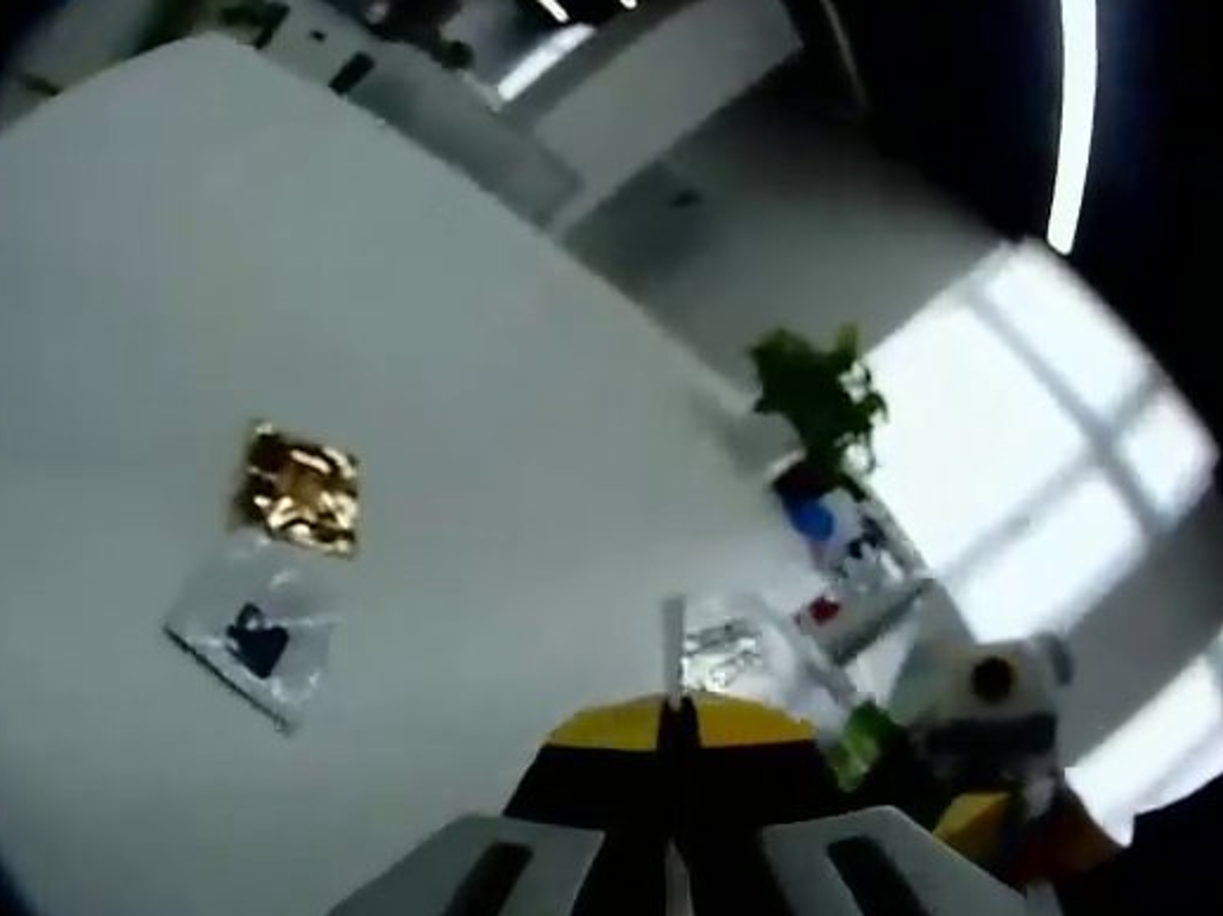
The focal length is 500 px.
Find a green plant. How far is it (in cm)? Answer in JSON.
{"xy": [818, 388], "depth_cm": 103.9}
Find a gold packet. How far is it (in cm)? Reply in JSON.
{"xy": [298, 487], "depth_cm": 18.4}
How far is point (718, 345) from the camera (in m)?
2.69
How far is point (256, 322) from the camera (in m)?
0.21
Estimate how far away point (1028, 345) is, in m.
1.94
